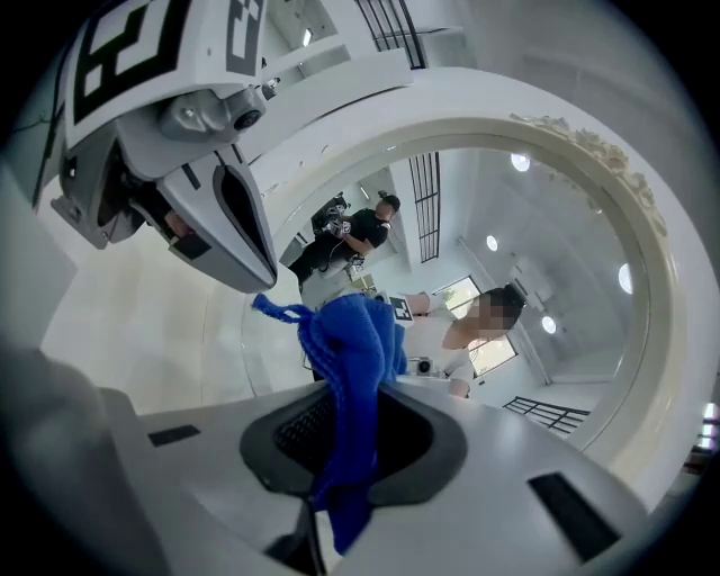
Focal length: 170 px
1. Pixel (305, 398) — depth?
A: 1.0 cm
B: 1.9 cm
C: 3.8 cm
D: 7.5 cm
D
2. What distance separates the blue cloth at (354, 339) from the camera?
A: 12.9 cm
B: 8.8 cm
B
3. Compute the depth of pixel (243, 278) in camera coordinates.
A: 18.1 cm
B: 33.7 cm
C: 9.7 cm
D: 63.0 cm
C
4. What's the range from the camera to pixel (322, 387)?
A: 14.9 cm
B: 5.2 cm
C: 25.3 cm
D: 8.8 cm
D
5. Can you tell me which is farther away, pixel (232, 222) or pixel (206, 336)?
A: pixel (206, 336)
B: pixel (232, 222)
A
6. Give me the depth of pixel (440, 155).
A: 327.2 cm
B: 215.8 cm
A
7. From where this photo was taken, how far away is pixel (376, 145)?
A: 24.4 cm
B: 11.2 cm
A
